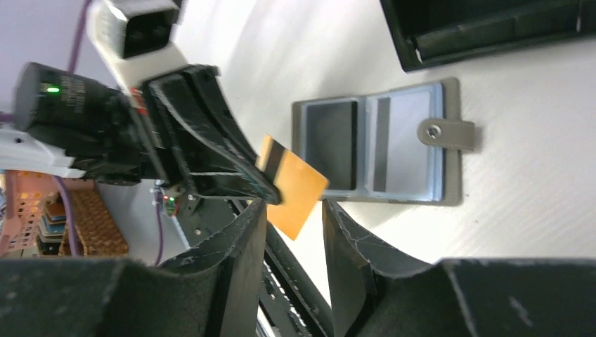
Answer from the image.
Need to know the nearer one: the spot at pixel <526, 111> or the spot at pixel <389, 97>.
Between the spot at pixel <526, 111> and the spot at pixel <389, 97>, the one closer to the camera is the spot at pixel <526, 111>.
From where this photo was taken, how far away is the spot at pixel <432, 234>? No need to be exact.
The z-distance from the camera to the spot at pixel <432, 234> is 25 cm.
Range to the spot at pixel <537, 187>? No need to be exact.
Relative to the camera, the spot at pixel <537, 187> sits at a depth of 21 cm.
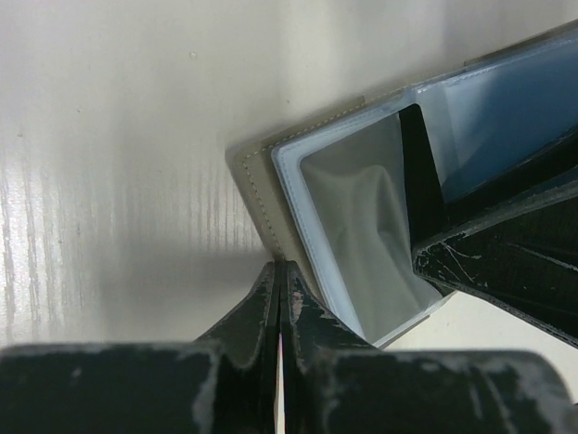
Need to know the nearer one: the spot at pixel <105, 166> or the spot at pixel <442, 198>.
Between the spot at pixel <105, 166> and the spot at pixel <442, 198>, the one closer to the camera is the spot at pixel <105, 166>.
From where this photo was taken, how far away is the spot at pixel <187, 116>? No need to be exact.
The z-distance from the camera to the spot at pixel <187, 116> is 13 cm.
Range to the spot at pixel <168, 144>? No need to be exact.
Relative to the camera, the spot at pixel <168, 144> sits at a depth of 13 cm.
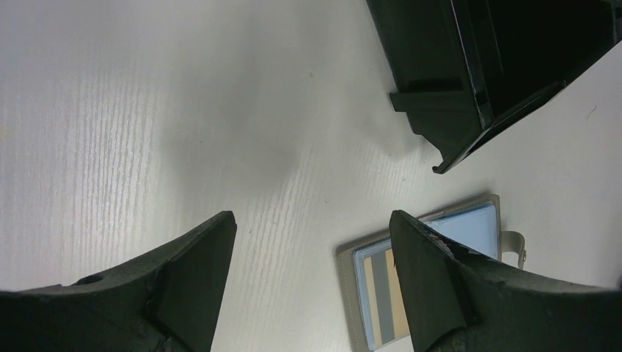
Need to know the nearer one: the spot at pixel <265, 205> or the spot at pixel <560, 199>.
Between the spot at pixel <265, 205> and the spot at pixel <560, 199>, the one closer to the camera is the spot at pixel <265, 205>.
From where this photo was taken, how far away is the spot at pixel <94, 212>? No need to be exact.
The z-distance from the camera to the spot at pixel <94, 212> is 18 cm.
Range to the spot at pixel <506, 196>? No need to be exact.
Relative to the camera, the spot at pixel <506, 196> sits at a depth of 29 cm.
